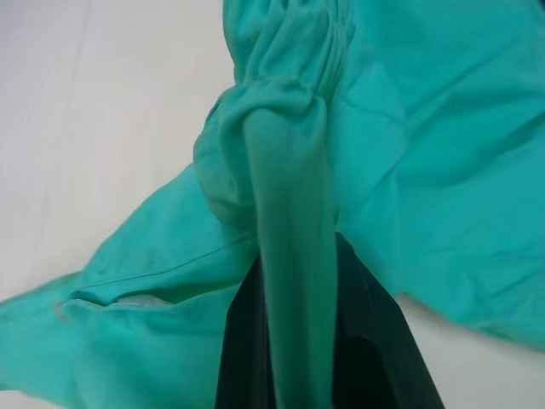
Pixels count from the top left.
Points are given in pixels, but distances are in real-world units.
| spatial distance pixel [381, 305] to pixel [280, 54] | 6.4 cm |
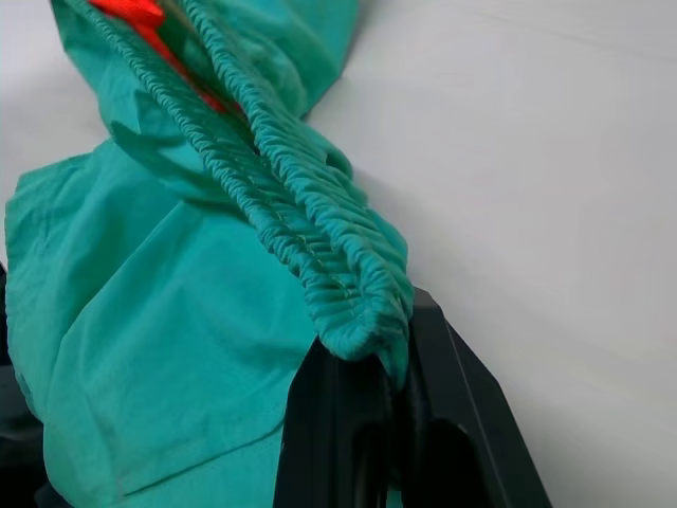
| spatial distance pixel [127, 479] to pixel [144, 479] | 0.7 cm |
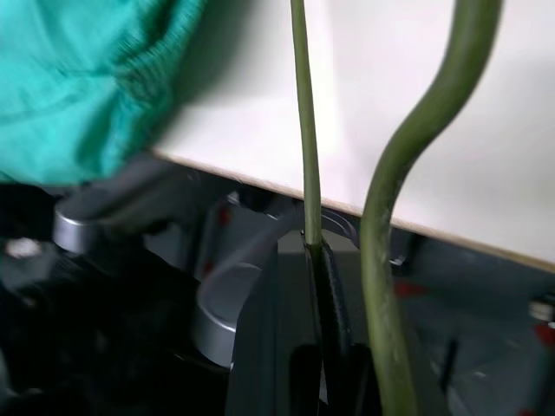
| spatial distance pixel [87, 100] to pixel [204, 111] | 5.9 cm |
